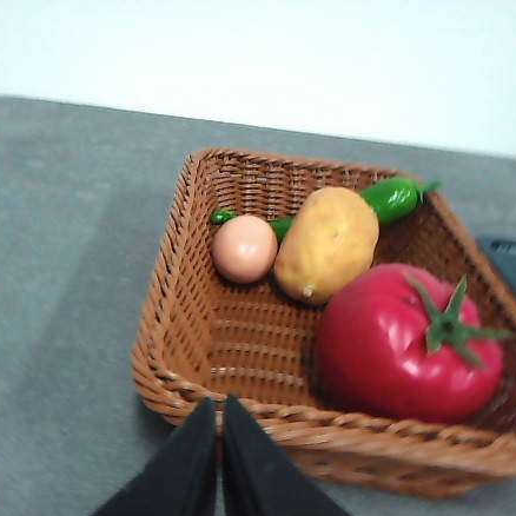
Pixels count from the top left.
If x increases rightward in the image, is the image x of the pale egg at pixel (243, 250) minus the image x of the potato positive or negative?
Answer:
negative
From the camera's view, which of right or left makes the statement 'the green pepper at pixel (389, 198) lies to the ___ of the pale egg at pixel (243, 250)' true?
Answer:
right
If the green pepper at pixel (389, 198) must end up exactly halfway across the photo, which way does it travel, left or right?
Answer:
left
